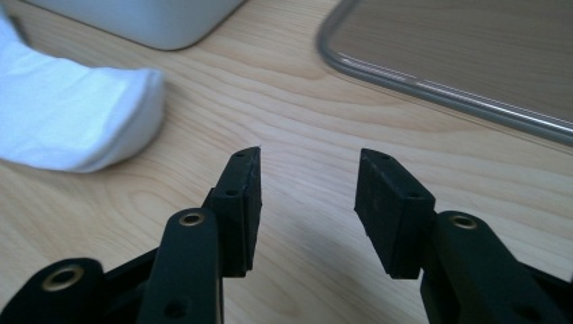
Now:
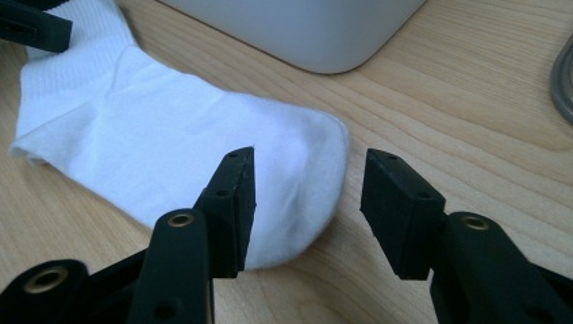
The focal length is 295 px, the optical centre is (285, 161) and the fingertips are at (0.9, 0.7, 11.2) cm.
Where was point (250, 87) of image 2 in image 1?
[116, 65]
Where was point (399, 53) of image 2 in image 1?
[227, 31]
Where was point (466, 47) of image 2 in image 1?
[274, 23]
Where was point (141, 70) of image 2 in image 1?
[21, 58]
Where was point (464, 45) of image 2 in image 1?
[272, 21]
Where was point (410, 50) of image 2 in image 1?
[235, 28]
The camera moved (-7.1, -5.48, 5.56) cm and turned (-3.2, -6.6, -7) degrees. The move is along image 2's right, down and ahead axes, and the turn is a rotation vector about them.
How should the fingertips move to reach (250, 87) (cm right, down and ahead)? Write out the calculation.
Match in image 1: (116, 65)
Lens distortion: small
Without the rotation = (116, 65) rotated by (3.2, 6.6, 7) degrees = (169, 35)
Shift in x = 169 - 250 = -81 px
Pixels from centre = 169 - 285 = -116 px
Depth = (focal length * move right - pixels from centre * move ahead) / shift = (295 * (-7.1) - (-116) * 5.56) / (-81) = (-2094.5 - (-644.96)) / (-81) = -1449.54 / (-81) = 17.9 cm
Right of the camera = (x - centre x) * depth / focal length = (250 - 285) * 17.9 / 295 = -2.1 cm
Down from the camera = (y - centre y) * depth / focal length = (87 - 161) * 17.9 / 295 = -4.5 cm
From the fingertips = (right, down, depth) - fingertips = (-2.1, -4.5, 17.9) - (0.9, 0.7, 11.2) = (-3.0, -5.2, 6.7) cm
Between the fingers? no
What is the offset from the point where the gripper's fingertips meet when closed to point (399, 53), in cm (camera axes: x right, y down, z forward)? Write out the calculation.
Match in image 1: (227, 31)
Lens distortion: small
Without the rotation = (227, 31) rotated by (3.2, 6.6, 7) degrees = (278, 8)
Shift in x = 278 - 399 = -121 px
Pixels from centre = 278 - 285 = -7 px
Depth = (focal length * move right - pixels from centre * move ahead) / shift = (295 * (-7.1) - (-7) * 5.56) / (-121) = (-2094.5 - (-38.92)) / (-121) = -2055.58 / (-121) = 17.0 cm
Right of the camera = (x - centre x) * depth / focal length = (399 - 285) * 17.0 / 295 = 6.6 cm
Down from the camera = (y - centre y) * depth / focal length = (53 - 161) * 17.0 / 295 = -6.2 cm
From the fingertips = (right, down, depth) - fingertips = (6.6, -6.2, 17.0) - (0.9, 0.7, 11.2) = (5.7, -6.9, 5.8) cm
Between the fingers? no
